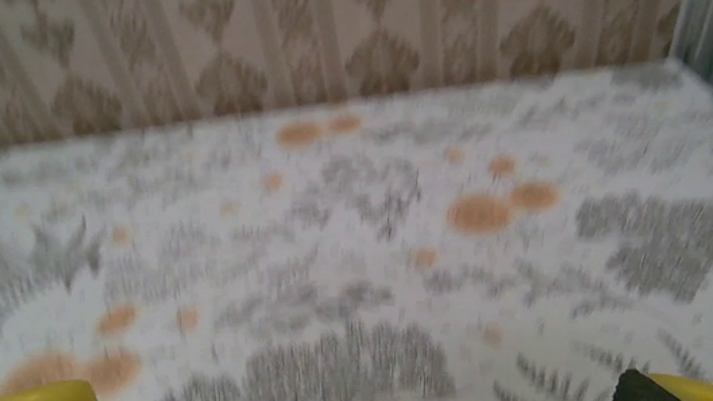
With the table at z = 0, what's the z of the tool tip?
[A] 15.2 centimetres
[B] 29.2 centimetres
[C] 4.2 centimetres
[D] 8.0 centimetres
A
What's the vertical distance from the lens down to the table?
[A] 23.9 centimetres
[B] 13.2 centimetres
A
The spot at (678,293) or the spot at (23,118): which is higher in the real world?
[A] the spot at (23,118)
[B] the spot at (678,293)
A
